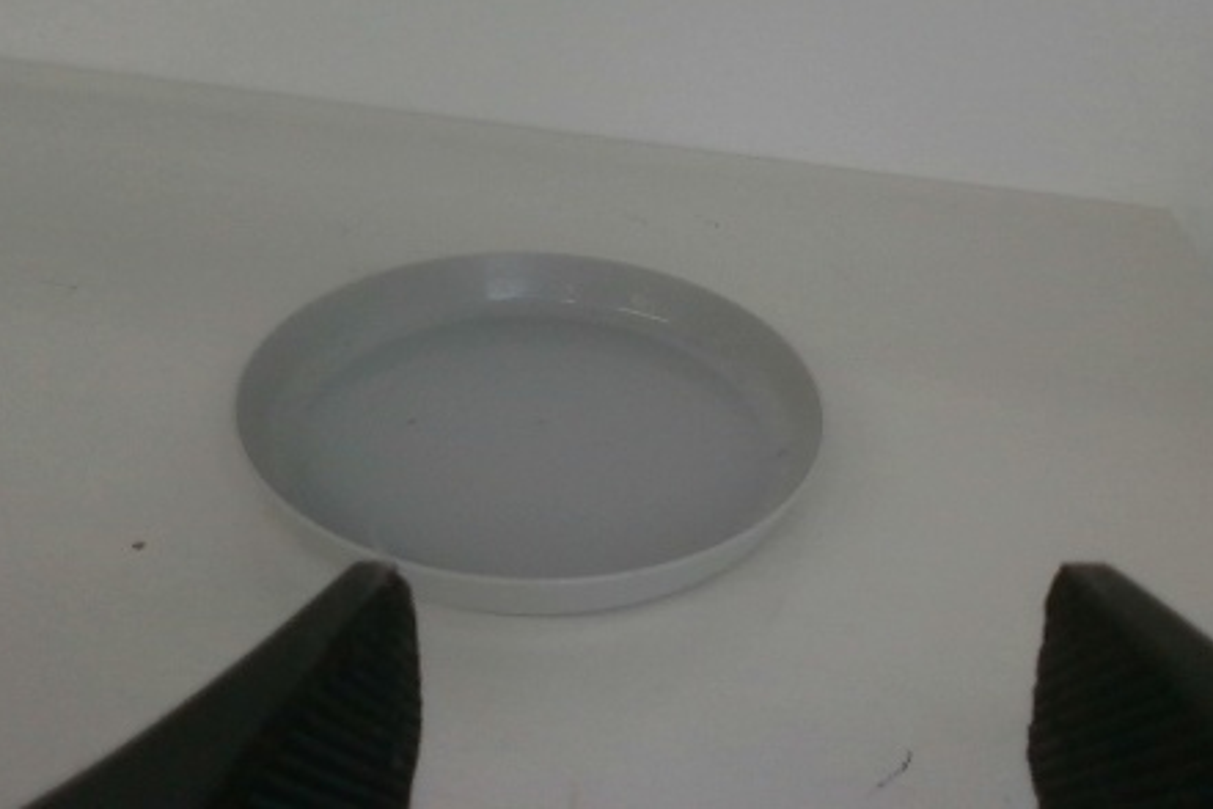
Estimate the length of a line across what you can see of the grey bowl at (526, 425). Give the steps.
Real span ≈ 18.3 cm
Opposite edges: (240, 434), (821, 434)
Apparent span = 821 - 240 = 581 px
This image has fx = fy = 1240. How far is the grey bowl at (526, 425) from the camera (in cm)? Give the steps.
Distance = focal length · real span / apparent span = 1240 · 18.3 / 581 = 39.1 cm
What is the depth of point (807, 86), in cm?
62.4
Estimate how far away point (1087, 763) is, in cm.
10.5
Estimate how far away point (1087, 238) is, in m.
0.599
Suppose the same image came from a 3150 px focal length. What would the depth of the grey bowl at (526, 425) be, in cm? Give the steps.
Distance = focal length · real span / apparent span = 3150 · 18.3 / 581 = 99.2 cm
